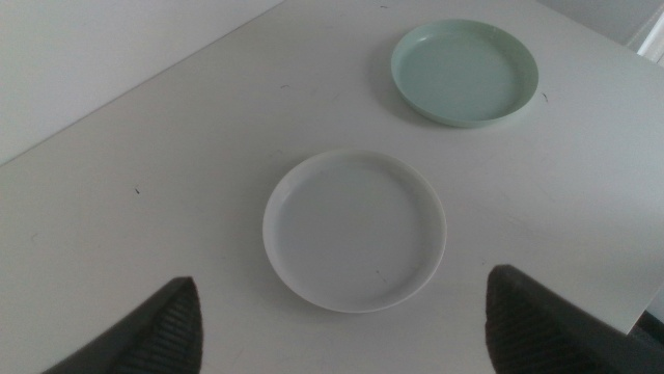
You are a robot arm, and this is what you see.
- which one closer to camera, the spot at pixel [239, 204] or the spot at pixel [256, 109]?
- The spot at pixel [239, 204] is the nearer one.
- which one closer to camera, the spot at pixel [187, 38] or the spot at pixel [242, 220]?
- The spot at pixel [242, 220] is the nearer one.
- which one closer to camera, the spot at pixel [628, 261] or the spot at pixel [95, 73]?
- The spot at pixel [628, 261] is the nearer one.
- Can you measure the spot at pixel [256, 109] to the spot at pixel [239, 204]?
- Roughly 0.154 m.
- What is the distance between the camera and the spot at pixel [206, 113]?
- Estimated at 0.624 m.
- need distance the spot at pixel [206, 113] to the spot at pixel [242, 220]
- Just about 0.176 m.
